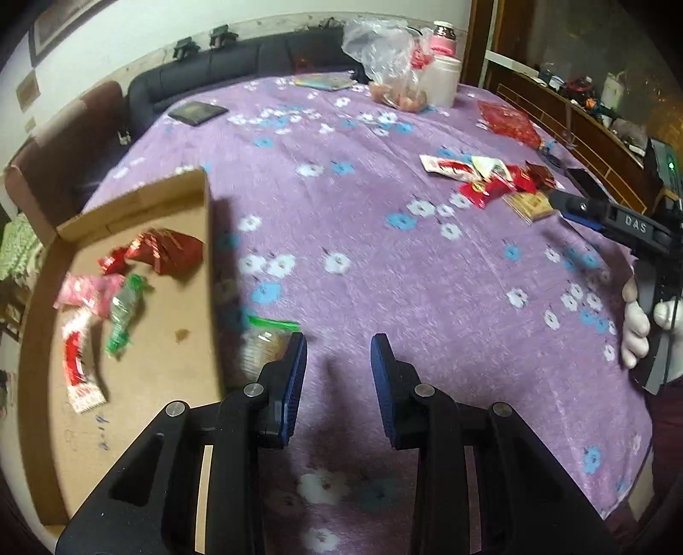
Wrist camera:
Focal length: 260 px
(1) When you look at this picture and think about how far things are from the camera, which would you say is nearer, the green strip @ 274,324 or the purple flowered cloth @ 384,265?
[1] the green strip
[2] the purple flowered cloth
Solution: 1
(2) Compute the depth of the spot at 383,228 in camera coordinates.
[1] 8.3in
[2] 19.7in
[3] 12.8in
Solution: 1
(3) Distance of the red foil pack @ 169,252 from the lens?
[1] 4.4in
[2] 6.4in
Solution: 2
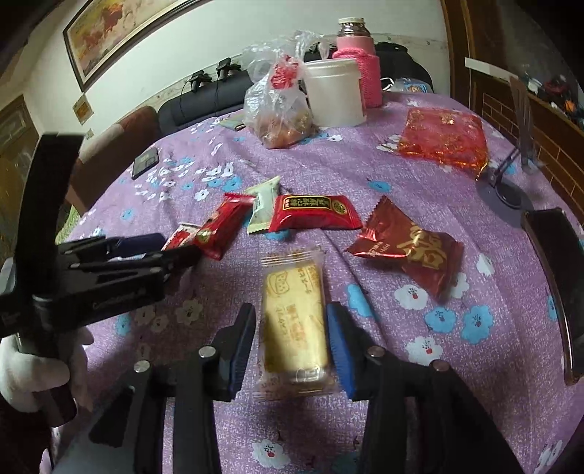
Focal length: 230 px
(4) When you look at this picture and think about how far things are from the camera, which would you say is nearer, the spot at 433,219 or the yellow biscuit @ 294,321?
[1] the yellow biscuit @ 294,321
[2] the spot at 433,219
Solution: 1
(5) Compute the depth of the spot at 260,343 in camera coordinates.
[1] 4.6in
[2] 7.2in
[3] 2.9in
Solution: 1
(6) Distance of the spot at 180,125 from the lens?
[1] 49.1in
[2] 95.3in
Solution: 1
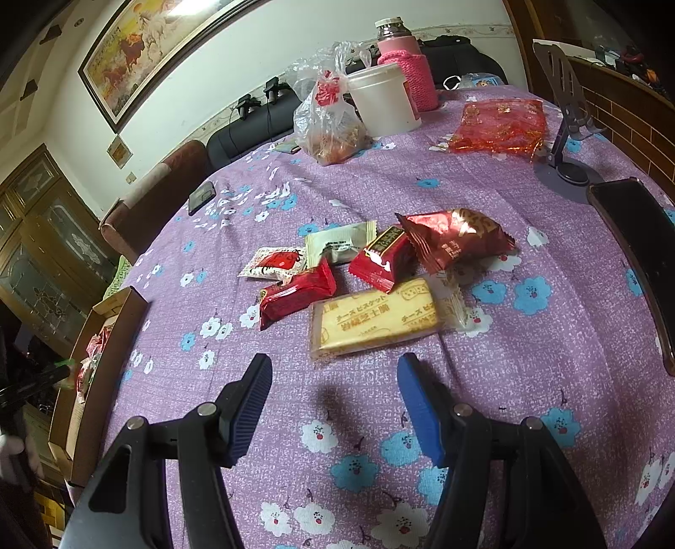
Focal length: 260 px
(7) When you look at this picture and think about how far things are from the camera, which would you say is nearer, the purple tablecloth @ 527,380 or the flat yellow biscuit pack @ 376,321?
[1] the purple tablecloth
[2] the flat yellow biscuit pack
Solution: 1
(8) Compute the depth of the spot at 490,189 in camera coordinates.
[1] 6.6in
[2] 1.2in
[3] 3.8in
[4] 2.2in
Solution: 1
(9) Distance of the spot at 245,151 from the lens?
[1] 18.0in
[2] 53.5in
[3] 31.0in
[4] 92.2in
Solution: 2
